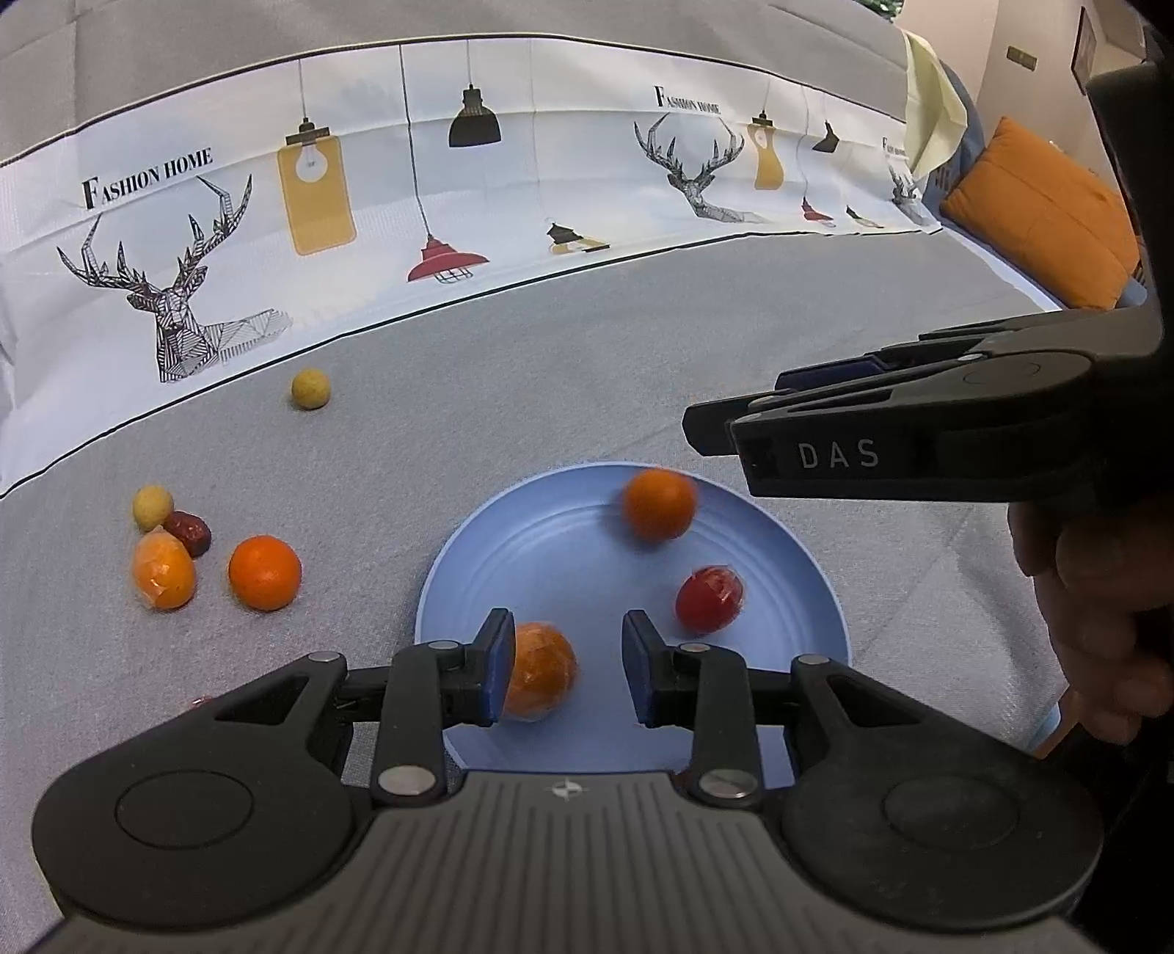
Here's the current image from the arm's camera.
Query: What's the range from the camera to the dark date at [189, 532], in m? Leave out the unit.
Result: 0.24
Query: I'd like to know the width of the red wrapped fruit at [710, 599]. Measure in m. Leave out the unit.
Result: 0.04
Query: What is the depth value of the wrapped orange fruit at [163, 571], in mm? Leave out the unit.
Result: 213
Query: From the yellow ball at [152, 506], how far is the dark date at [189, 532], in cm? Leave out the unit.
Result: 4
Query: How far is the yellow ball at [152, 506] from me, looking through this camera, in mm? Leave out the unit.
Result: 244
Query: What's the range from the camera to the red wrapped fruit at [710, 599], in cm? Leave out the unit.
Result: 24
